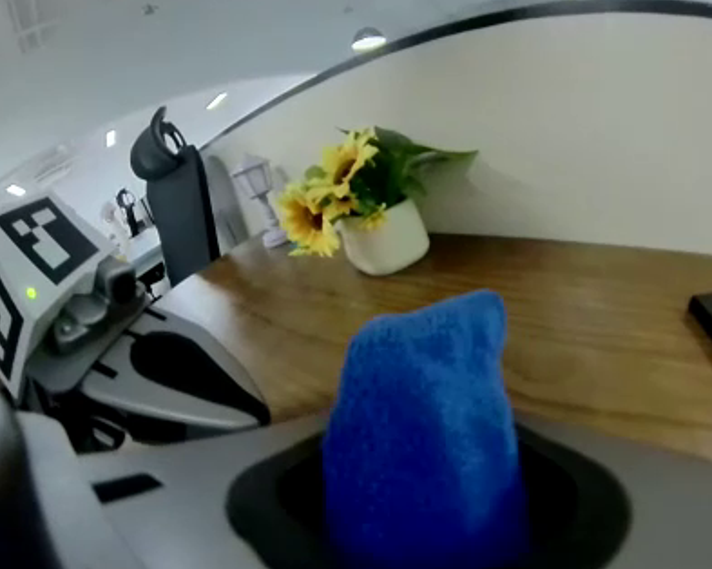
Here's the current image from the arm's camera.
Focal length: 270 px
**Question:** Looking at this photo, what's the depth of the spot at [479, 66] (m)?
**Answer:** 0.231 m.

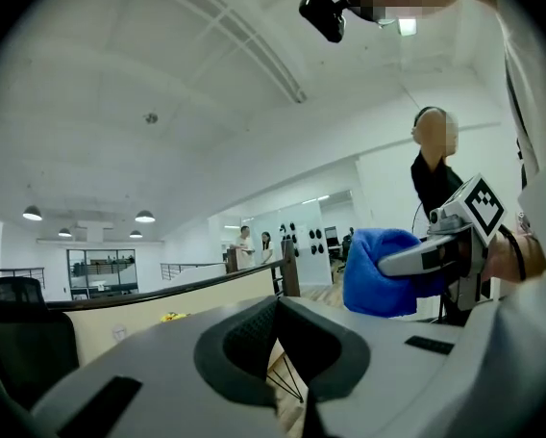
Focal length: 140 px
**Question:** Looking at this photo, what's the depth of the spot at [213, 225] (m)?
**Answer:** 3.835 m.

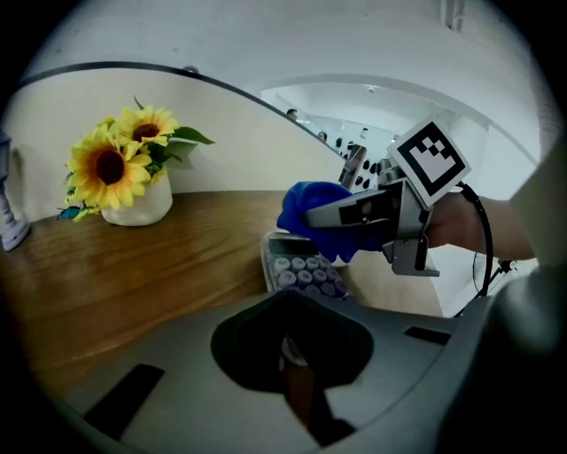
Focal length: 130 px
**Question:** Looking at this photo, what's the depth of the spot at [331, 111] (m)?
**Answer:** 2.790 m.

